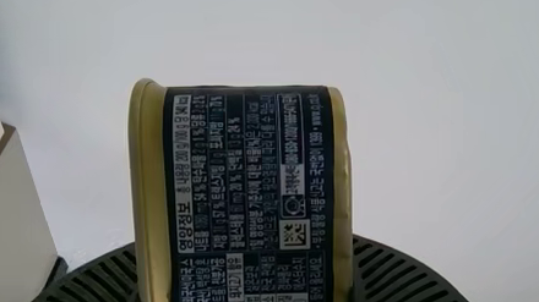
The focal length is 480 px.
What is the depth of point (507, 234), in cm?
99.1
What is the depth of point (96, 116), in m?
0.874
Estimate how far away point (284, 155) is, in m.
0.101
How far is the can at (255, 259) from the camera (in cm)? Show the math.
True span ≈ 4.7 cm
Endpoints: (137, 268), (351, 253)
Span in pixels = √((351 - 137)² + (268 - 253)²) = 215 px
Distance from the camera = focal length · true span / span in pixels = 480 · 4.7 / 215 = 10.5 cm
